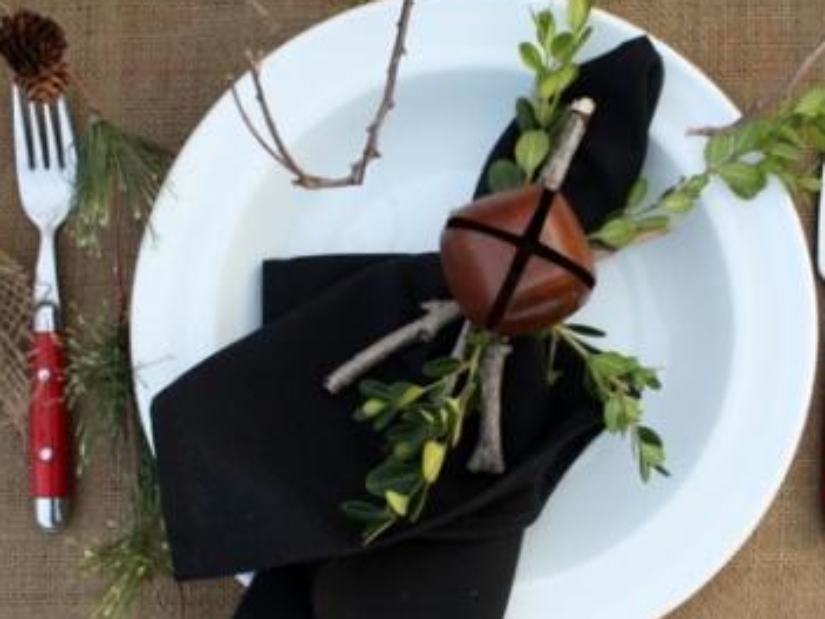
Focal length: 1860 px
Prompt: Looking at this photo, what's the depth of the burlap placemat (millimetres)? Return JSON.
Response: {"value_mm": 849}

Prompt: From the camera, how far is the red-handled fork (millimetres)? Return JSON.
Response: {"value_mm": 820}

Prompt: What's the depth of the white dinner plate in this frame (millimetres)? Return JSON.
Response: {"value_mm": 825}

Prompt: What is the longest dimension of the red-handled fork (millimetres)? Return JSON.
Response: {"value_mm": 189}

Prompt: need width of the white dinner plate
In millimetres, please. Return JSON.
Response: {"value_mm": 289}

